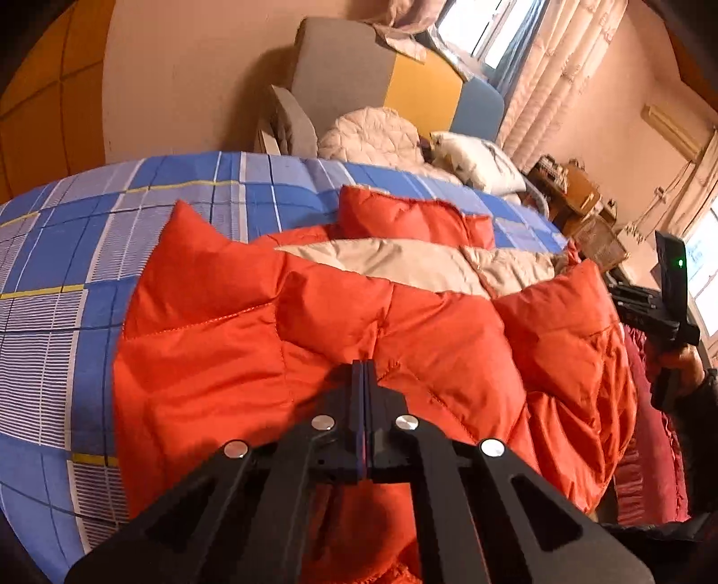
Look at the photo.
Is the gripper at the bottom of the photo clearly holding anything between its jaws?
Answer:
No, its jaws look closed and empty
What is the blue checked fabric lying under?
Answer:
It is under a puffy red-orange padded item.
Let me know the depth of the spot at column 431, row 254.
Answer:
about 19.2 centimetres
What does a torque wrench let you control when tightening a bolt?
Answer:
How much turning force is applied
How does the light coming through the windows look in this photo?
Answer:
The windows look very bright and washed out compared with the rest of the room.
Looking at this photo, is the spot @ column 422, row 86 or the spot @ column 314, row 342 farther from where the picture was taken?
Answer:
the spot @ column 422, row 86
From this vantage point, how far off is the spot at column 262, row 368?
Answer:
about 11.5 centimetres
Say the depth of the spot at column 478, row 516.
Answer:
about 5.1 centimetres
